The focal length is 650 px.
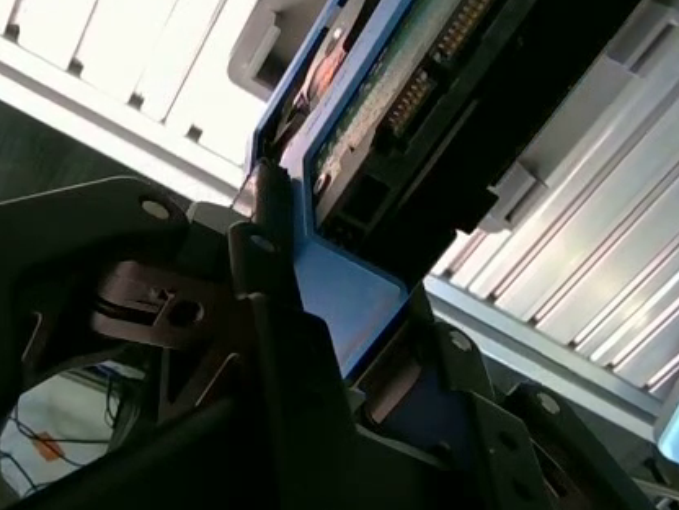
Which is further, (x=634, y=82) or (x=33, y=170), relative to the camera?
(x=33, y=170)

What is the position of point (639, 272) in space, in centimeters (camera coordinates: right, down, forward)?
(20.8, 1.2, 47.0)

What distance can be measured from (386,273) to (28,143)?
1.268 meters

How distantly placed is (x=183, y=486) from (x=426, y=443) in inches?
1.95

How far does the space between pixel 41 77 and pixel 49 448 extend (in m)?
1.284

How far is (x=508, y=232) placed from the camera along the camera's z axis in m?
0.449

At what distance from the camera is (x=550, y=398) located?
0.420 ft

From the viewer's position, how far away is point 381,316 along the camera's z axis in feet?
0.442

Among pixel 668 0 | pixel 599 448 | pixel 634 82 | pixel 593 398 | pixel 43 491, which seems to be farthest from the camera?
pixel 593 398

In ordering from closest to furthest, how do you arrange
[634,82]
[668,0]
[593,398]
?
[668,0], [634,82], [593,398]

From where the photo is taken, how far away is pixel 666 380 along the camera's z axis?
1.704 feet

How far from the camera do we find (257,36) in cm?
36.9

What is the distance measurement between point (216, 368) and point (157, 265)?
20 millimetres

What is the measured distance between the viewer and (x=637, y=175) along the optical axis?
43.5cm

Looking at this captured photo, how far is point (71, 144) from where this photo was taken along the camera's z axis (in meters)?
1.225

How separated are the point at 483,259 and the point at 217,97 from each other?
0.210 m

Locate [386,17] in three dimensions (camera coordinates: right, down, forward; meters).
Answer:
(0.010, -0.052, 0.146)

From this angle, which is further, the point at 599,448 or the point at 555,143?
the point at 555,143

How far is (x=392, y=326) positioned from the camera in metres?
0.138

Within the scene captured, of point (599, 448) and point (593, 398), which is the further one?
point (593, 398)

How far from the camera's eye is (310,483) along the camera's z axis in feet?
0.230

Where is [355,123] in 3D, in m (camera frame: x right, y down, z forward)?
(0.003, -0.028, 0.139)

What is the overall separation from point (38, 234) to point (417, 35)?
0.260ft
